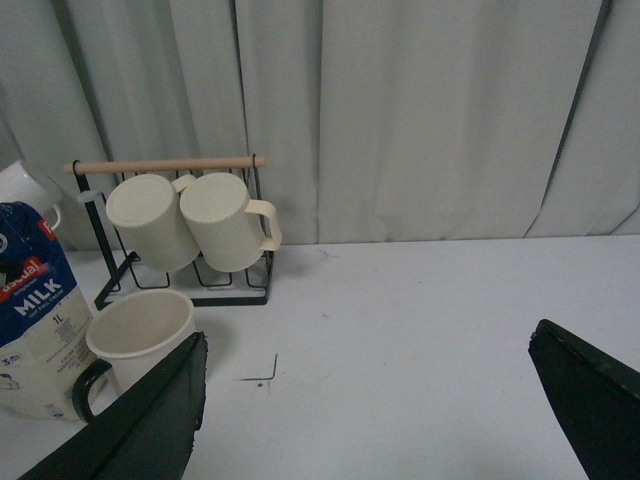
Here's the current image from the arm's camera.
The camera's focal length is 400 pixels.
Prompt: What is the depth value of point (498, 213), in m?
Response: 0.607

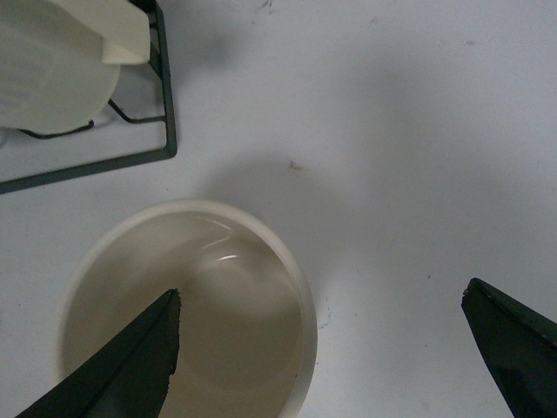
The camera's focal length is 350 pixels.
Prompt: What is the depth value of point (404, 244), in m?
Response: 0.202

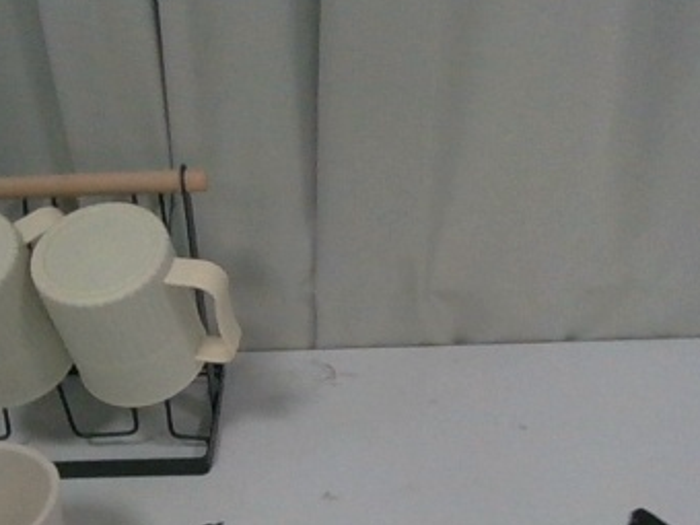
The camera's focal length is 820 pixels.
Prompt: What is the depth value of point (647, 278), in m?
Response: 0.616

